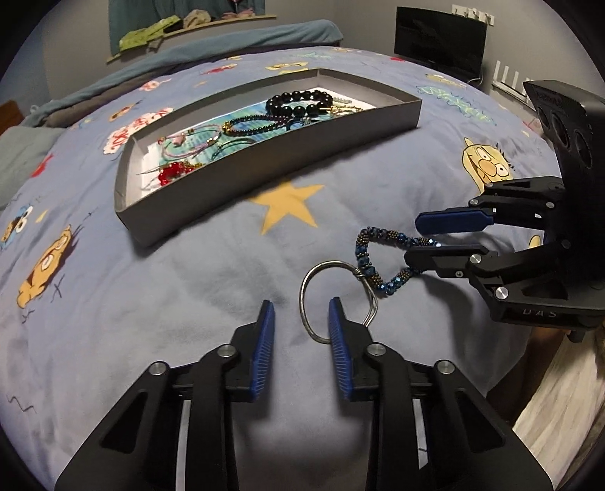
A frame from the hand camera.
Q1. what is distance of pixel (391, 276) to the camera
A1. approximately 139 mm

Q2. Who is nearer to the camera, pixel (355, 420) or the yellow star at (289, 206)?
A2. pixel (355, 420)

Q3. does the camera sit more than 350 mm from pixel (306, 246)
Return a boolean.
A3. false

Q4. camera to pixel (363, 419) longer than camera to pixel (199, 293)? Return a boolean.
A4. false

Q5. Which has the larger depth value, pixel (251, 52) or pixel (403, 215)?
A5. pixel (251, 52)

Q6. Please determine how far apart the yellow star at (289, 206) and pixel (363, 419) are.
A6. approximately 135 mm

